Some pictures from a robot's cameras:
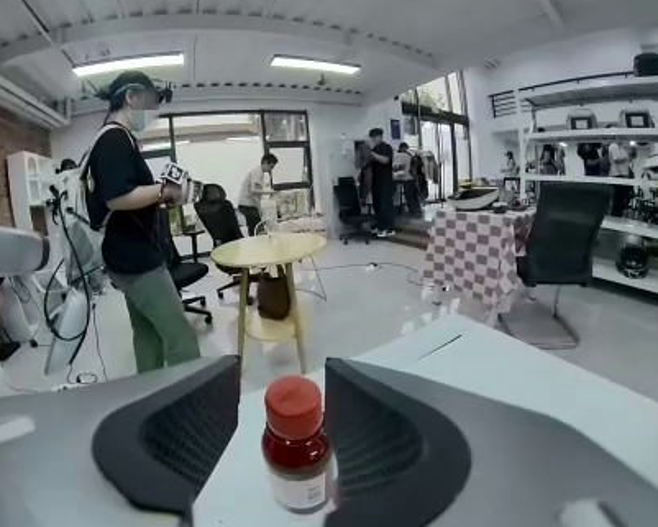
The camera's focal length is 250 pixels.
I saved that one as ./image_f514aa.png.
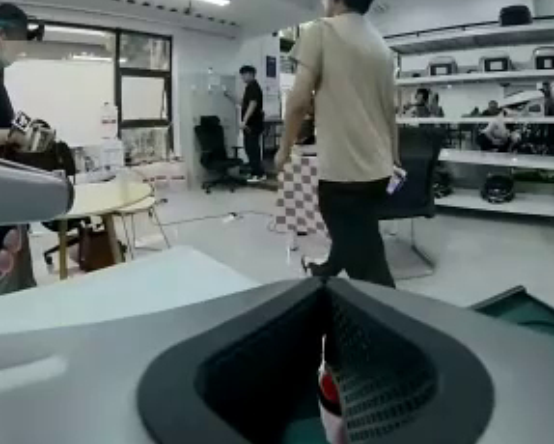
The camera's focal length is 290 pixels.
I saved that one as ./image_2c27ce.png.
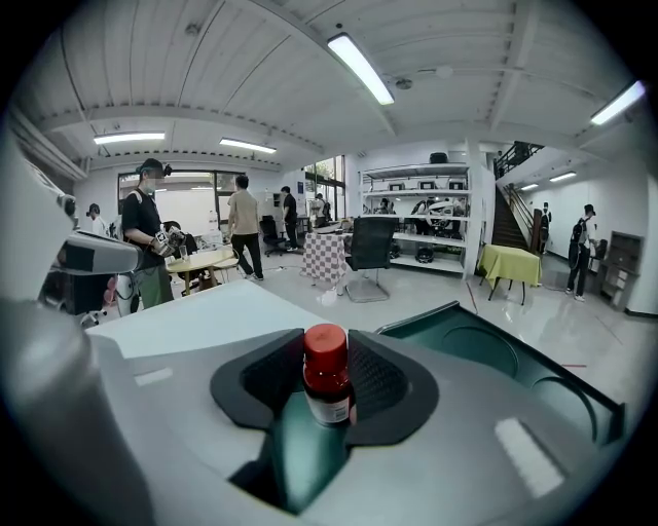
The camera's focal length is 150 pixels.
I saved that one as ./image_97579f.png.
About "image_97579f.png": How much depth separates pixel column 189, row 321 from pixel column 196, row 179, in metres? 3.07 m behind.
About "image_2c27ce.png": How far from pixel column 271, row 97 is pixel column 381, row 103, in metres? Roughly 5.00 m.
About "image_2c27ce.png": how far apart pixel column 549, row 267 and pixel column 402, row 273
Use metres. Approximately 1.07 m.
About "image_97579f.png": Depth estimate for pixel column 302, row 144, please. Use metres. Maybe 3.22 m.
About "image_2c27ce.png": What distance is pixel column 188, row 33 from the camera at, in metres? Depth: 4.46 m.
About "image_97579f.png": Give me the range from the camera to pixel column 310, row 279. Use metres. Approximately 2.58 m.
